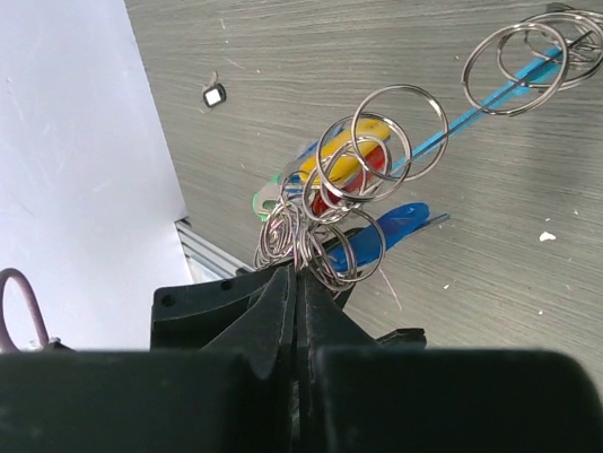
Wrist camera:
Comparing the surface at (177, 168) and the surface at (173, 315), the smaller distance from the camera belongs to the surface at (173, 315).
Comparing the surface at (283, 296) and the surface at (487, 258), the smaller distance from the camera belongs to the surface at (283, 296).
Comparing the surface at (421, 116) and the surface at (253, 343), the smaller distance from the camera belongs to the surface at (253, 343).
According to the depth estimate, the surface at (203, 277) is 835 millimetres from the camera.
